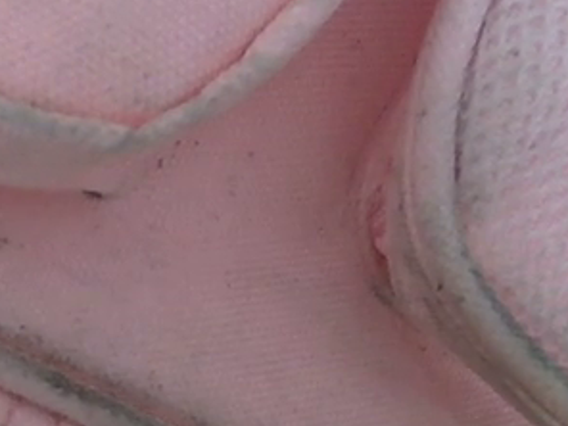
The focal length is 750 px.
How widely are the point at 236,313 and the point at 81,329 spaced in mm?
20

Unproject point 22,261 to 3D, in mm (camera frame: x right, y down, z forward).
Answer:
(-32, 6, 88)

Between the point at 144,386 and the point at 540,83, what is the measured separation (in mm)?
55

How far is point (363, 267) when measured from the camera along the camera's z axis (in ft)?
0.33

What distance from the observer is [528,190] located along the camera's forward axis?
3.38 inches

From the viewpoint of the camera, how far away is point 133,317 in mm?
91

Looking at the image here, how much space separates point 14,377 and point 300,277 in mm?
38

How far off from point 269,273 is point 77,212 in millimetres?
26

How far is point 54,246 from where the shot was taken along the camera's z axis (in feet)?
0.29

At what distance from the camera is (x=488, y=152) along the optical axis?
0.09m

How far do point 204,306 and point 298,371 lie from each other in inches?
0.57

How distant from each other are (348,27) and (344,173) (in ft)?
0.06

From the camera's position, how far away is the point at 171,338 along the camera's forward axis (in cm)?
9.2

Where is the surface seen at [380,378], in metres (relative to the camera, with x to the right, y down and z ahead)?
(0.012, 0.022, 0.100)

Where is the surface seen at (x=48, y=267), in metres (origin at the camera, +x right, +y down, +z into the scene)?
(-0.029, 0.007, 0.089)

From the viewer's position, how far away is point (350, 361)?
0.324 feet

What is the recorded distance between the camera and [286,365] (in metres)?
0.10

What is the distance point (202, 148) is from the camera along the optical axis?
9.4cm
